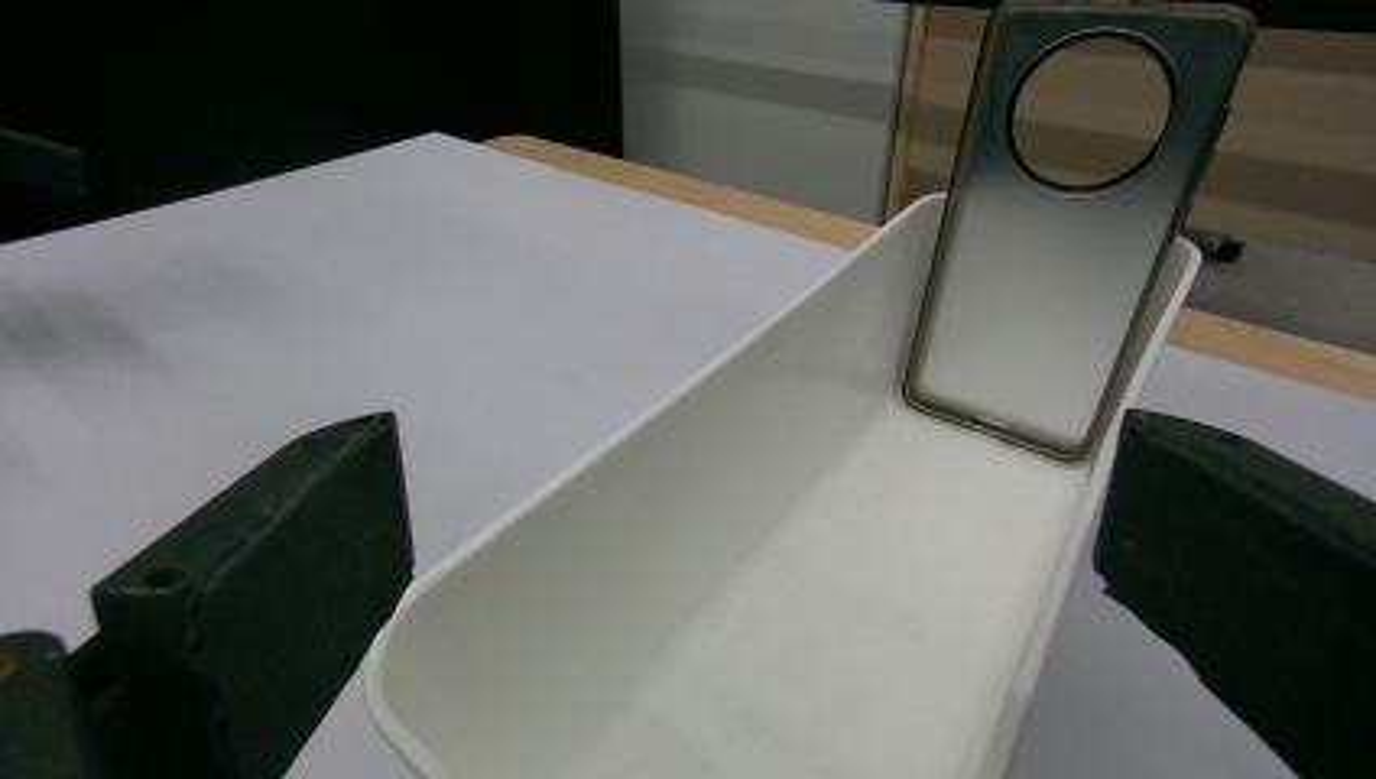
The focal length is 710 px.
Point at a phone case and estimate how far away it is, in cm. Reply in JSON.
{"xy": [1053, 277], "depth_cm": 27.8}
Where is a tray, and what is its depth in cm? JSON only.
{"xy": [780, 537], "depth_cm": 25.7}
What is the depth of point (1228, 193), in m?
1.201
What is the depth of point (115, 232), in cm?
52.9
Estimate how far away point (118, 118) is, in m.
0.939
